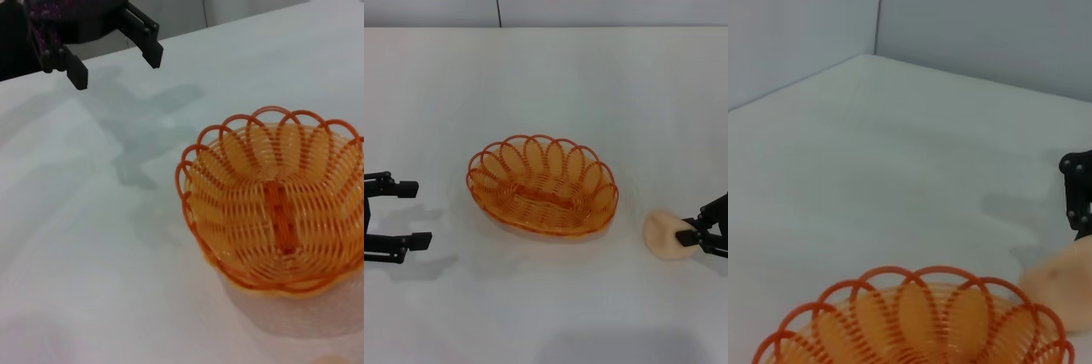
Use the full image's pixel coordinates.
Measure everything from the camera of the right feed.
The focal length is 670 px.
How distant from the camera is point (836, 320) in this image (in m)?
0.375

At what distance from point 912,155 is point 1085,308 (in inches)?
11.38

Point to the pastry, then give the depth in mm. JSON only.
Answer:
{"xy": [1068, 287], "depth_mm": 438}

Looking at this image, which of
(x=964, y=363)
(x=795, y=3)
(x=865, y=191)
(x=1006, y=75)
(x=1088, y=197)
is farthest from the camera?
(x=1006, y=75)

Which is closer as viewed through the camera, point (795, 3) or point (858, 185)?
point (858, 185)

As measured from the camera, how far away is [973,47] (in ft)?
3.175

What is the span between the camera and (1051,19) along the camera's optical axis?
91.7cm

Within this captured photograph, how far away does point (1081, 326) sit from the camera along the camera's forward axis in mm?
438

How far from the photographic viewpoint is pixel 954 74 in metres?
0.973

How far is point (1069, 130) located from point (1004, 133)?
0.304 feet

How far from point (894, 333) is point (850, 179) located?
0.783 ft

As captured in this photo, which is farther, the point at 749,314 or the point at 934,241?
the point at 934,241

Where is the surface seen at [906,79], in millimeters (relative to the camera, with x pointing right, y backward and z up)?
(-5, -915, 138)

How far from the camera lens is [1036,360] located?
381 mm

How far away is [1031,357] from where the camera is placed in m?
0.383

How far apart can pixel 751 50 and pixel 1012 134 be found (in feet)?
0.990

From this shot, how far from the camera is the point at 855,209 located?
55.6 centimetres

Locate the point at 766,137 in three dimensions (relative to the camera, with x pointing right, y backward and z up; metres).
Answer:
(-0.142, -0.665, 0.044)
